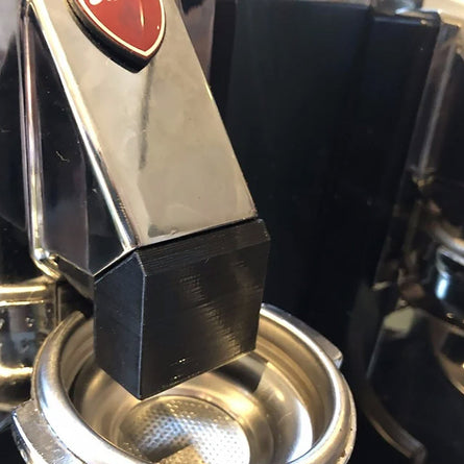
**The black plastic attachment: how wide? Report lengths in inches. Number only.**
1.2

**Please identify which of the black plastic attachment and the perforated filter screen is nearest the camera.**
black plastic attachment

**How long is it, the black plastic attachment? Report lengths in inches. Number only.**
1.8

